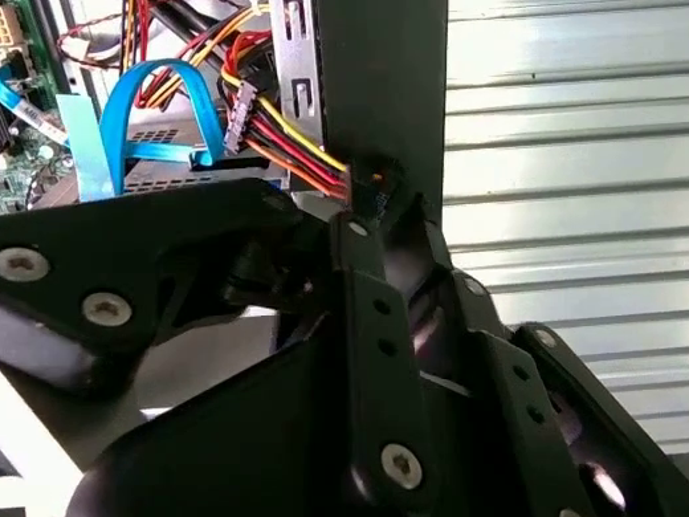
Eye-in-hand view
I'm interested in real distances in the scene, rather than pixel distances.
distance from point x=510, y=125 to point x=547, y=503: 30.2 cm
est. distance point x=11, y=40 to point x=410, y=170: 23.9 cm
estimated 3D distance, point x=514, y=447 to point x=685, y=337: 44.6 cm
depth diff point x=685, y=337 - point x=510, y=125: 10.1 cm
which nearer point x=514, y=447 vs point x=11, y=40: point x=514, y=447
